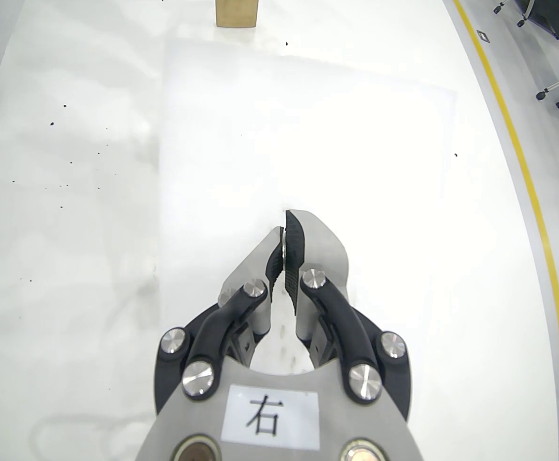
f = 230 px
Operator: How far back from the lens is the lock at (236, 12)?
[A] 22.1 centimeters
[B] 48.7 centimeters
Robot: A
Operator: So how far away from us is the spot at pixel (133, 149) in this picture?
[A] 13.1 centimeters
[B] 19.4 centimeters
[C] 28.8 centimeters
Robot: B
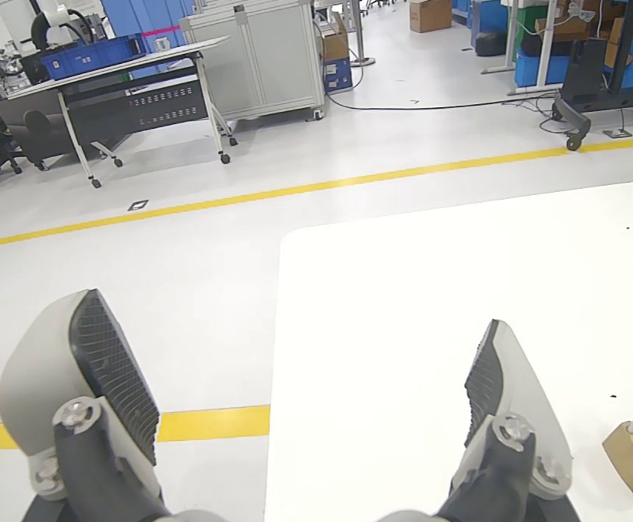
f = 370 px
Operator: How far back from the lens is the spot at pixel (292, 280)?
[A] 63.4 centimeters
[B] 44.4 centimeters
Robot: B
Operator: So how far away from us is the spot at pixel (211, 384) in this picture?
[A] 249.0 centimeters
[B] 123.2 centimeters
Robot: B
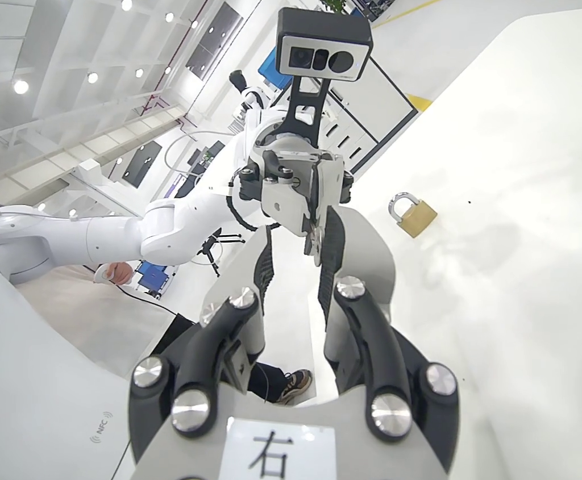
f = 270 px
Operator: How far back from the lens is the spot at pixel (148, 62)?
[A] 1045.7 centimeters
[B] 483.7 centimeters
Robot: B
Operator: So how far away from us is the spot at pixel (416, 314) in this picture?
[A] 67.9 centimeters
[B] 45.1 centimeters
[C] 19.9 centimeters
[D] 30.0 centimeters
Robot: D
